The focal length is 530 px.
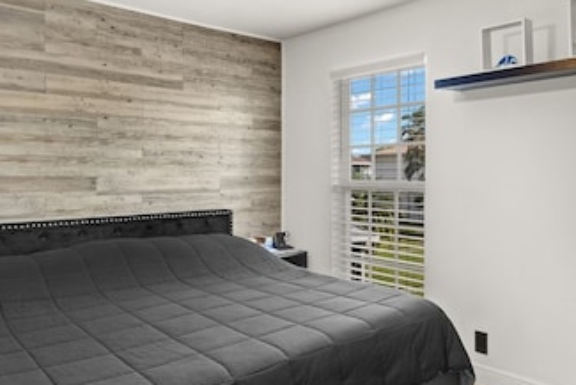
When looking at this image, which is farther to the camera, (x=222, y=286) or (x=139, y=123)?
(x=139, y=123)

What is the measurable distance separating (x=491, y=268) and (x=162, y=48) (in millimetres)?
2877

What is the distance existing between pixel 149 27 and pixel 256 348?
2.82 meters

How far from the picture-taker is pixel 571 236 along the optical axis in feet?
9.45

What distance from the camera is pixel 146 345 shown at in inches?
86.5

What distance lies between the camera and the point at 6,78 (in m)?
3.47

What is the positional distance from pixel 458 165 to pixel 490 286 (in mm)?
808

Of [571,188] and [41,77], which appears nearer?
[571,188]

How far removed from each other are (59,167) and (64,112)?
372mm

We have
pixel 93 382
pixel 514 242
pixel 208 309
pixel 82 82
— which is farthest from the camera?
pixel 82 82

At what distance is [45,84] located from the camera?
3615 millimetres

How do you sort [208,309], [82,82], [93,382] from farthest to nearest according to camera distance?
[82,82] > [208,309] > [93,382]

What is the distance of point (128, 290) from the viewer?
312cm

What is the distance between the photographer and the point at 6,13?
3454 mm

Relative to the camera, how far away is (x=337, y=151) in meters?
4.44

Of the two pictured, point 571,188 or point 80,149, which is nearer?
point 571,188

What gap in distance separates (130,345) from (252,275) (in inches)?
51.0

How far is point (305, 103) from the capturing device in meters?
4.61

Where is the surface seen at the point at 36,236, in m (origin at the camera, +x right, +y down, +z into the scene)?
(-1.59, 0.28, 3.55)

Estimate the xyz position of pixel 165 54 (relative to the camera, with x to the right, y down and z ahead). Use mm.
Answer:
(-926, -1068, 4128)

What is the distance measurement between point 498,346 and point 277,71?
2.95 meters

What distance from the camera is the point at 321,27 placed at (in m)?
4.36

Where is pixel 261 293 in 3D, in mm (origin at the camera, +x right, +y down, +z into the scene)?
(-136, 555, 2965)
